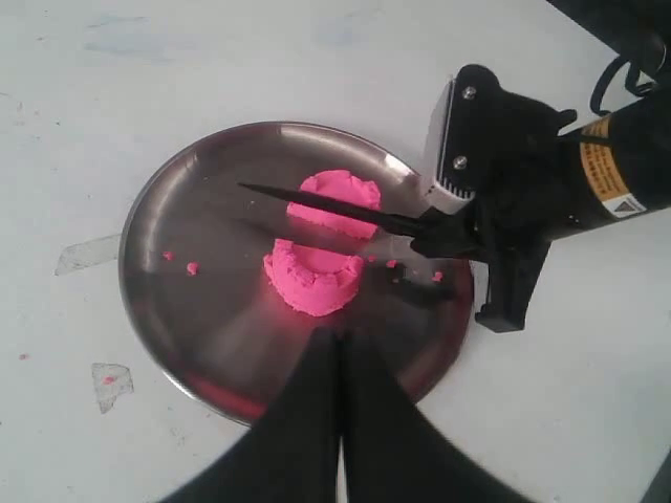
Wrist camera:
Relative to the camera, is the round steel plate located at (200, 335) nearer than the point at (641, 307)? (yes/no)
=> yes
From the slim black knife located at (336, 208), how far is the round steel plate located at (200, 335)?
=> Estimated: 123 millimeters.
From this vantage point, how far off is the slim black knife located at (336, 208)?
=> It's 340 millimeters away.
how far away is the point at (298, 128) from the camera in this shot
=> Approximately 449 millimeters.
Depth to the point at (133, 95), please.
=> Roughly 453 millimeters.
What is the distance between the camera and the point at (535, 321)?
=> The point at (535, 321) sits about 412 millimeters away.
